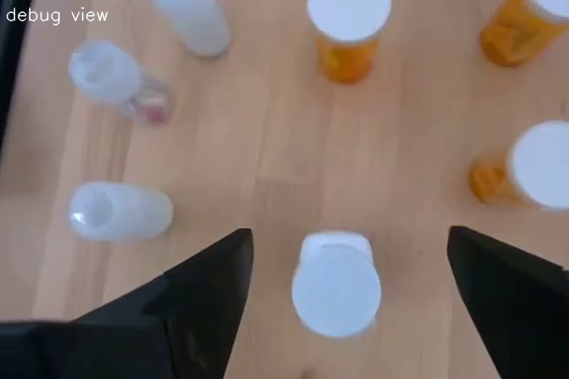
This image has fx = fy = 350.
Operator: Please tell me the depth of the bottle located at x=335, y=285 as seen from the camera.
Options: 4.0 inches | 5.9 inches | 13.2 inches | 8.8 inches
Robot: 5.9 inches
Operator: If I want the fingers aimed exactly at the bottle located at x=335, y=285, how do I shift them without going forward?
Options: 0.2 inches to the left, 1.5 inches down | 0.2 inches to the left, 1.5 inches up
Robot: 0.2 inches to the left, 1.5 inches down
